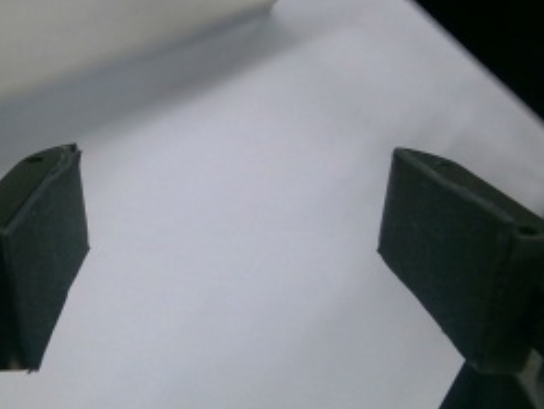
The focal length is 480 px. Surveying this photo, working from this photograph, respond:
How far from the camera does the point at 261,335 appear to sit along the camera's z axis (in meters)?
0.272

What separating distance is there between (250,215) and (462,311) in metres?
0.223

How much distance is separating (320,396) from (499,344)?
203 mm

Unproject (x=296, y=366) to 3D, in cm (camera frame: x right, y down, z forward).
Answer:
(1.2, 9.1, 27.4)

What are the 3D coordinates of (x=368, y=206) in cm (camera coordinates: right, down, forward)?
(7.0, 0.1, 36.7)

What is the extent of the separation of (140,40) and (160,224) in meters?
0.138

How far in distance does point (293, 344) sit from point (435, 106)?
30.4cm

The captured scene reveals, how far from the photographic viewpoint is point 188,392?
237mm

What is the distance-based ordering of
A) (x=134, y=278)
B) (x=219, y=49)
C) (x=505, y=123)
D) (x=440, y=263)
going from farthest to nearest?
(x=505, y=123) > (x=219, y=49) > (x=134, y=278) > (x=440, y=263)

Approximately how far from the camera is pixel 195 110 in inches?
12.99

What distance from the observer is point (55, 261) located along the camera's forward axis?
0.290 feet

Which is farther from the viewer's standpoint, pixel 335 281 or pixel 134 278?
pixel 335 281

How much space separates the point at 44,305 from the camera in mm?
83

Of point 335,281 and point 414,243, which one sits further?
point 335,281

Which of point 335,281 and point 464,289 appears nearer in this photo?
point 464,289

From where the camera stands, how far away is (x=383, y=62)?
0.477 meters

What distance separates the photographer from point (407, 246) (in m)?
0.108

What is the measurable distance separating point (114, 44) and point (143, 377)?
0.212 meters

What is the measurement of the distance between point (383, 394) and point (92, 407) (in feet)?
0.554

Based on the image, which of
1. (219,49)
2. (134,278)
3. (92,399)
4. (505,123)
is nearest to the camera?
(92,399)

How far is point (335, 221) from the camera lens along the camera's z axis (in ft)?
1.127

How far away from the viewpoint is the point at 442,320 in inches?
3.84

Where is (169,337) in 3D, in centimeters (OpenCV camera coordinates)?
(-5.4, 7.0, 24.5)
